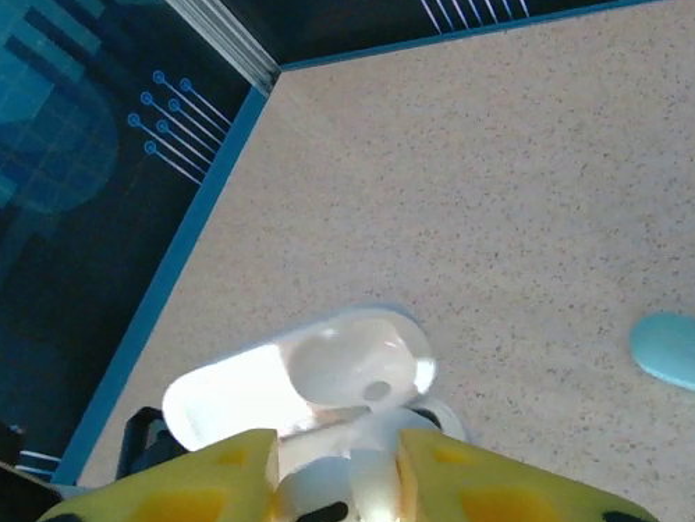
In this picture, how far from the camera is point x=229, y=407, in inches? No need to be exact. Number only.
5
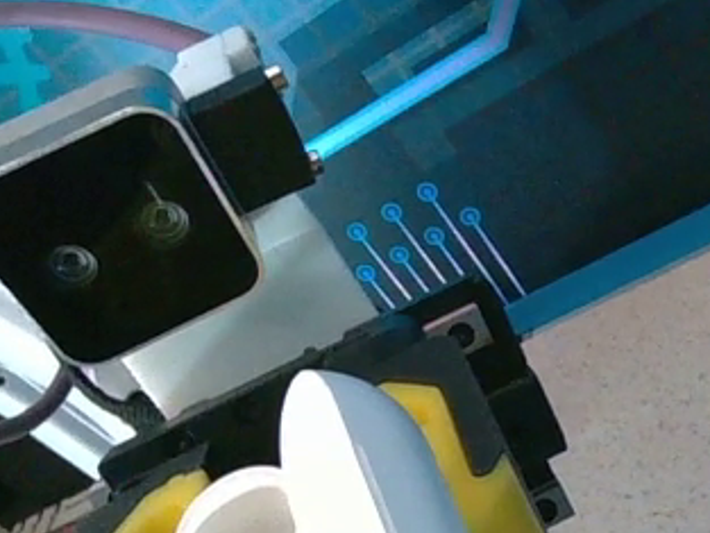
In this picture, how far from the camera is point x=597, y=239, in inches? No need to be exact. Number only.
30
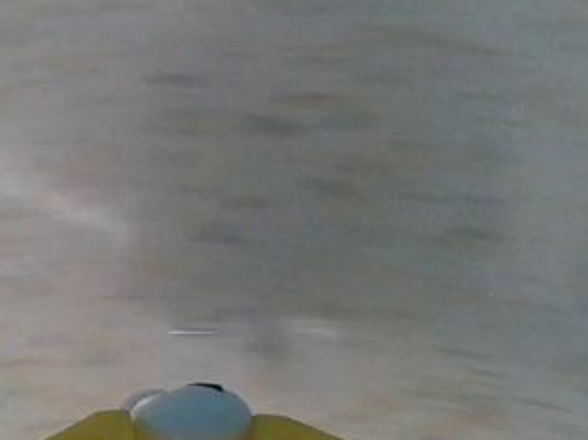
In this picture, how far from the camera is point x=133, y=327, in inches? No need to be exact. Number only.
4
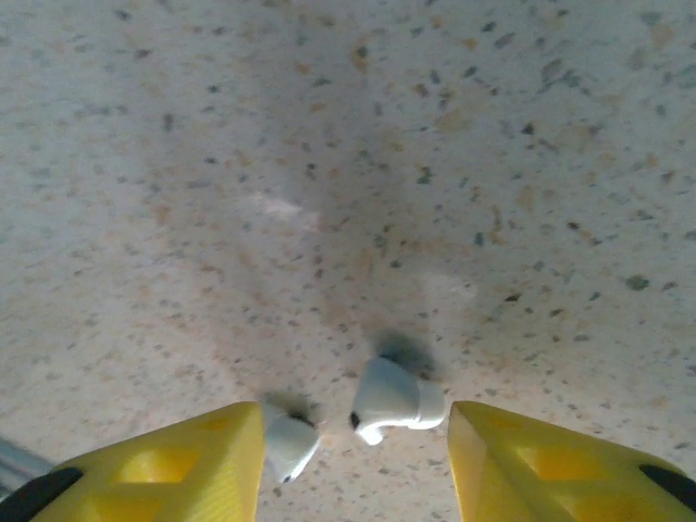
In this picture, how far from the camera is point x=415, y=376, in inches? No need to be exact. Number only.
4
